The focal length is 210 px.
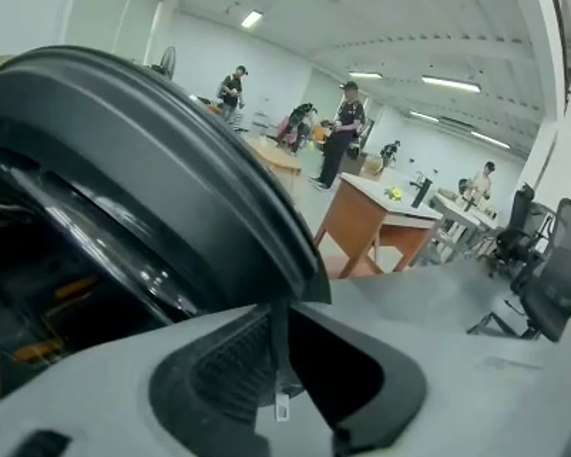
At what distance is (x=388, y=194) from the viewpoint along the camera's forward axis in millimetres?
1207

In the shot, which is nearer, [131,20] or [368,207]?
[368,207]

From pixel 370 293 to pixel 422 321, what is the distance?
0.35 metres

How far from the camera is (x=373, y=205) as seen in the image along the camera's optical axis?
1064 mm

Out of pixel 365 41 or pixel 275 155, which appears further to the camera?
pixel 365 41

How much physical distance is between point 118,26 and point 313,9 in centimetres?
307.2

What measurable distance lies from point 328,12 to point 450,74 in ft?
8.42

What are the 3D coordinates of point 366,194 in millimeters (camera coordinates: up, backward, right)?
(176, -1099, 433)

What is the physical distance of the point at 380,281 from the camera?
1.28 metres

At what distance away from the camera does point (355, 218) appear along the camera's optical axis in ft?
3.84

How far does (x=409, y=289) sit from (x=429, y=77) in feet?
13.33

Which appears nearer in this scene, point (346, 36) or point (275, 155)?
point (275, 155)

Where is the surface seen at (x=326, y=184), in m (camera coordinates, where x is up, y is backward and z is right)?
(0.762, -3.660, 0.726)

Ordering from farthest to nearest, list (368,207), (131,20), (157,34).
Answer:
(157,34)
(131,20)
(368,207)

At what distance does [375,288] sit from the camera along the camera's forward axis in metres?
1.19

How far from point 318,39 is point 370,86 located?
6.639 ft

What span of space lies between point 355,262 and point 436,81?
409.3cm

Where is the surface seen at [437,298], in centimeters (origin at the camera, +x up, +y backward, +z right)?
(-50.9, -133.2, 106.1)

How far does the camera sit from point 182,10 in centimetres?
320.4

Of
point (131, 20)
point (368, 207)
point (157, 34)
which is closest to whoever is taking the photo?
point (368, 207)

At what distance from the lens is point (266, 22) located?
3.46 m

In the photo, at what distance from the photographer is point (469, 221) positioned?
177.4 cm

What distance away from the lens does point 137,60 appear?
280.5 centimetres
